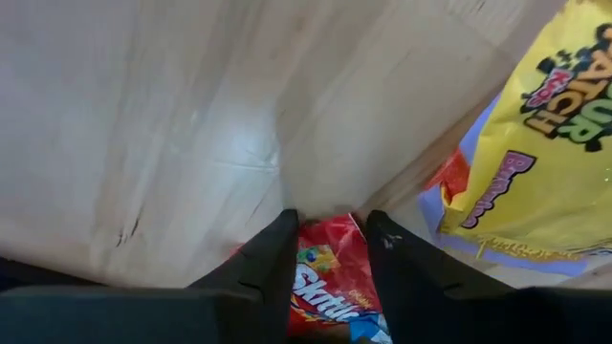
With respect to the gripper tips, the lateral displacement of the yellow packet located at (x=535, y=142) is 1.4 inches to the right.
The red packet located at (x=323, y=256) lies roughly 0.4 inches from the fingertips.
